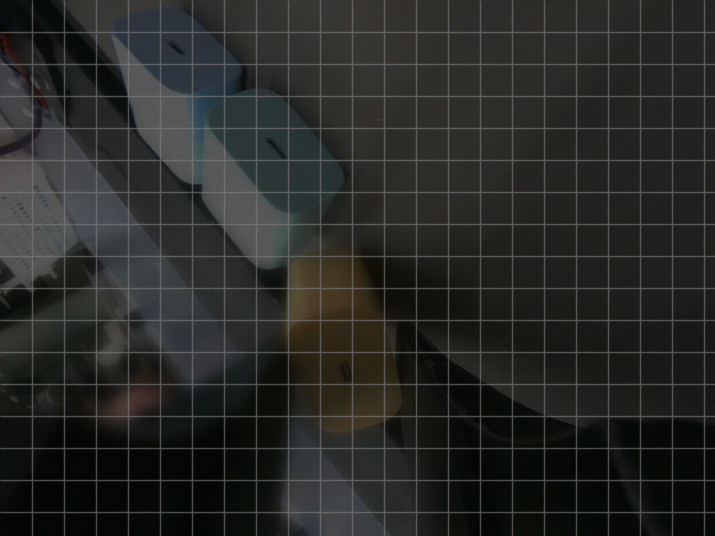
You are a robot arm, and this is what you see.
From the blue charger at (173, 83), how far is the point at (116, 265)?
21.3 inches.
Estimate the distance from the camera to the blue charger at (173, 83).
5.2 inches.
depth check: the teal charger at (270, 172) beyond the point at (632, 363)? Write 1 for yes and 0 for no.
1
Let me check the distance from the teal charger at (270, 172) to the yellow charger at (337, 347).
2.1 inches.
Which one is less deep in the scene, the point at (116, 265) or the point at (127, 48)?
The point at (127, 48).
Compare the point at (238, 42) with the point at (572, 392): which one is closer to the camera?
The point at (572, 392).
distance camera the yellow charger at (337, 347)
4.8 inches.
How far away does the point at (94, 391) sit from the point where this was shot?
32.1 inches.
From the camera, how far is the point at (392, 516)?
11.2 inches.
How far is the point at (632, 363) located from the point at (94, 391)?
36.7 inches.
